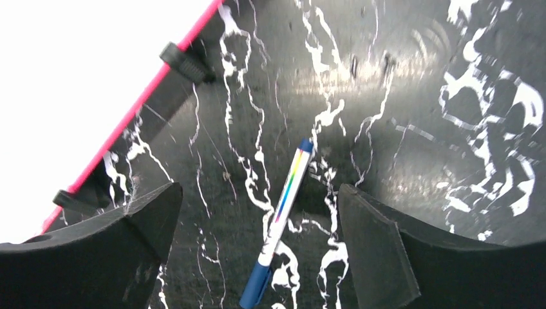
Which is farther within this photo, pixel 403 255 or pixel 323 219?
pixel 323 219

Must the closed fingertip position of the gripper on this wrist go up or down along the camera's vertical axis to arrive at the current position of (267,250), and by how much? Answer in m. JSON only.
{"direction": "down", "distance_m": 0.054}

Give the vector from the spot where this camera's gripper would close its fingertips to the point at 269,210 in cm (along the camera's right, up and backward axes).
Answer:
(0.5, -2.3, -6.4)

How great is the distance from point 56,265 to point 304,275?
18.1 cm

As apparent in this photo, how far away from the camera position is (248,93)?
20.5cm

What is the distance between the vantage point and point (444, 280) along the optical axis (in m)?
0.060

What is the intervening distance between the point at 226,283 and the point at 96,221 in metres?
0.165

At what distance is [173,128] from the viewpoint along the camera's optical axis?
8.90 inches

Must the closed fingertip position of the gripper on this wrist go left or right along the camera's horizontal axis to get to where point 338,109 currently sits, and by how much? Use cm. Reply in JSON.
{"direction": "right", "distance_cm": 5.2}

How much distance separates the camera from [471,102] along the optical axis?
16.9 cm

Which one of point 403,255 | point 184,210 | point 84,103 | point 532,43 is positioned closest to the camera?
point 403,255

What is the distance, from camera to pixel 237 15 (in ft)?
0.655

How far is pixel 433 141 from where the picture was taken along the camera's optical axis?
177 millimetres

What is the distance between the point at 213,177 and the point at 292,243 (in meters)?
0.080

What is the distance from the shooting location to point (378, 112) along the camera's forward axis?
0.184 m

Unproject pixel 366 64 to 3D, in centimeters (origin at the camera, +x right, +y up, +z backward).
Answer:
(6.1, 6.1, -18.2)

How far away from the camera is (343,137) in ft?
0.629

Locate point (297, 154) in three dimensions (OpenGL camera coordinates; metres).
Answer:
(0.017, 0.002, -0.197)

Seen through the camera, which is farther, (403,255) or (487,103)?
(487,103)

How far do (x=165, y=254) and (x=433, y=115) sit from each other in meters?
0.173

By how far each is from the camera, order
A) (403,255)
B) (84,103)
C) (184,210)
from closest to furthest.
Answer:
(403,255), (84,103), (184,210)

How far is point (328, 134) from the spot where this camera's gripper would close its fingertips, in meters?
0.072

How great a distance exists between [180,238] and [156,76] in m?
0.134

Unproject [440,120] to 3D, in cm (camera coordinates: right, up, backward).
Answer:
(10.5, 2.4, -17.4)

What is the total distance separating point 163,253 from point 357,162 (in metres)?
0.132

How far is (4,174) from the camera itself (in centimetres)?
20.0

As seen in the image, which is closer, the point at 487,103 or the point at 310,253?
the point at 487,103
